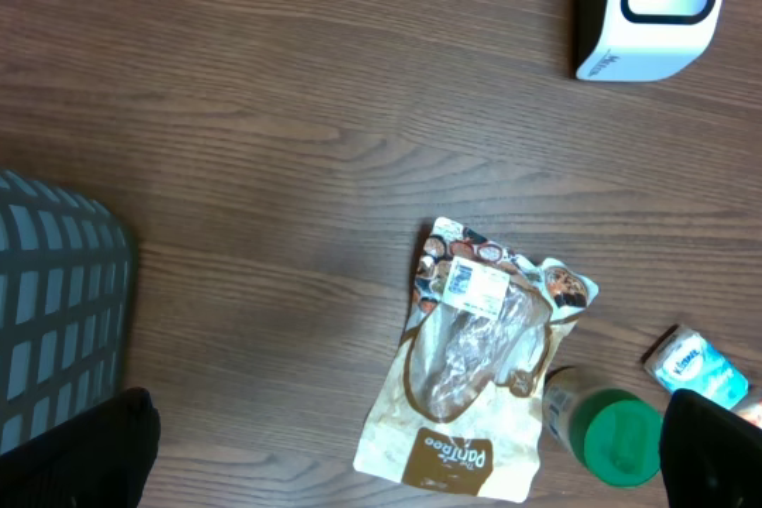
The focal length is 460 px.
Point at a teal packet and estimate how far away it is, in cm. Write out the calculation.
Pixel: (686, 364)
Edge pixels: (662, 343), (732, 407)
Apparent size = √((732 − 662)² + (407 − 343)²) = 95 px
Real size ≈ 7.6 cm
Depth = focal length × real size / apparent size = 460 × 7.6 / 95 = 36.8 cm
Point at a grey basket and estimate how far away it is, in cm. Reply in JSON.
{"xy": [34, 246], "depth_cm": 22.0}
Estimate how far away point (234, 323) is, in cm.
38.8
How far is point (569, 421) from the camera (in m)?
0.349
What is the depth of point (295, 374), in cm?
39.4
